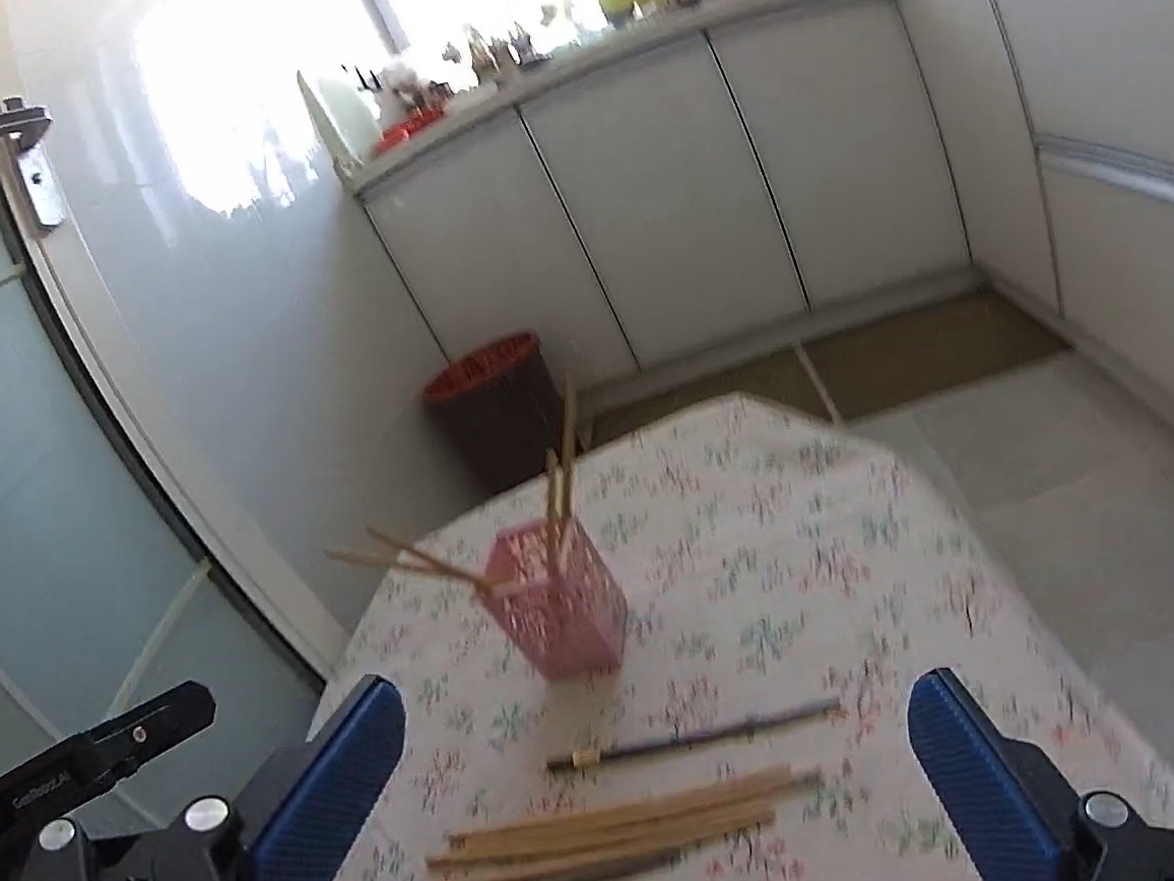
- How wide is the pink holder, for grasping purposes?
- 8.9 cm
- What's the span of the pink holder along its longest direction?
- 12.8 cm
- What's the depth to the pink holder?
- 43.2 cm
- Looking at this photo, what's the depth of the wooden stick at [768, 781]?
- 33.6 cm
